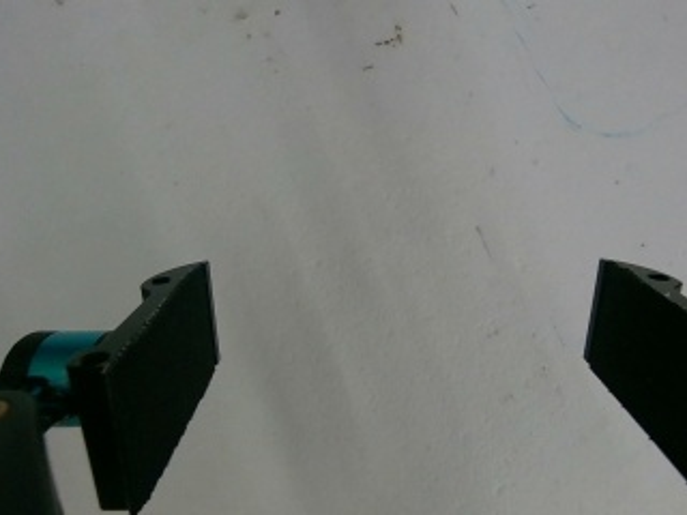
the surface at 552,134/the surface at 123,78 closer to camera - the surface at 123,78
the surface at 80,224 camera distance - 7 in
the surface at 524,282 z-depth - 8 in
